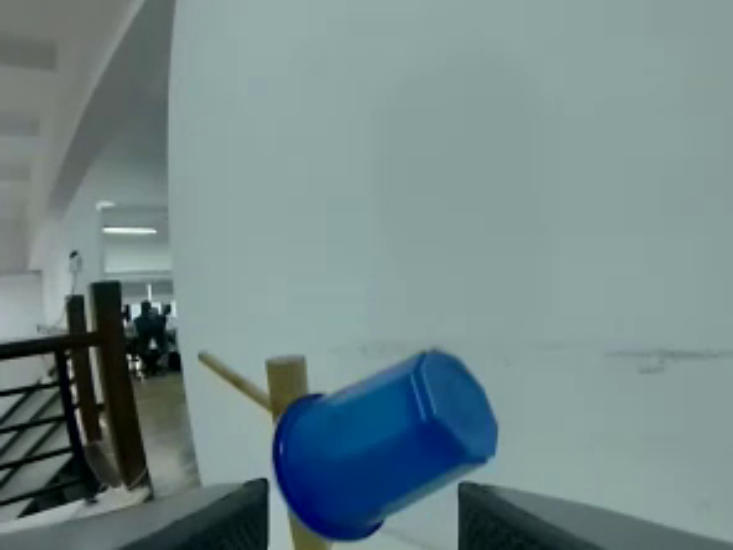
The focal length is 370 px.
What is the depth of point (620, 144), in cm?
29.2
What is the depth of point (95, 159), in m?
2.06
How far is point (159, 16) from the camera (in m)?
0.99
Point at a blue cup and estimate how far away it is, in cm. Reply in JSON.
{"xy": [357, 454], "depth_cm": 13.7}
